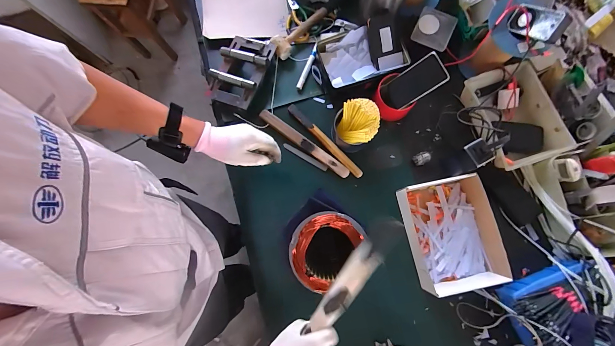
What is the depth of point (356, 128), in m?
0.609
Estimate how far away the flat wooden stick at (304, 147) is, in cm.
69.5
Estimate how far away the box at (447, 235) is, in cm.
62.5
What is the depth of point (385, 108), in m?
0.661
